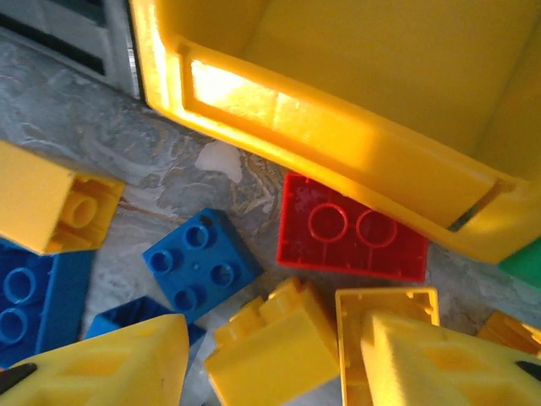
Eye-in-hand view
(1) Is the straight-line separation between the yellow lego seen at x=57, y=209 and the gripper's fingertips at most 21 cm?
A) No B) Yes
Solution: B
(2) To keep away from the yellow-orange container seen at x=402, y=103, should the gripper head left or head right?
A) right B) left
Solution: B
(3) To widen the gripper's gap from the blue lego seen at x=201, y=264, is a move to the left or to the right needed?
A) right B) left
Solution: A
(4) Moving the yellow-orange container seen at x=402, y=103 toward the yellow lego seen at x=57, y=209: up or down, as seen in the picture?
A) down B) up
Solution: A
